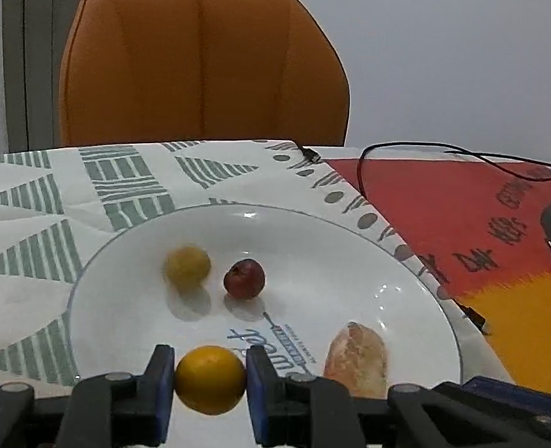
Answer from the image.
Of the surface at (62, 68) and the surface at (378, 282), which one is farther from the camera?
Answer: surface at (62, 68)
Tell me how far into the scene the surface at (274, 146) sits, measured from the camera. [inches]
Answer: 20.0
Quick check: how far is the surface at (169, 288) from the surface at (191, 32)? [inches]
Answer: 21.0
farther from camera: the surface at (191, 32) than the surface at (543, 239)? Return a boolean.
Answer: True
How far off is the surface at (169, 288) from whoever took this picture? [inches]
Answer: 10.8
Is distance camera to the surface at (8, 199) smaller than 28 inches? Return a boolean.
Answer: True
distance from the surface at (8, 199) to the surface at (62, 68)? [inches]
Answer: 11.2
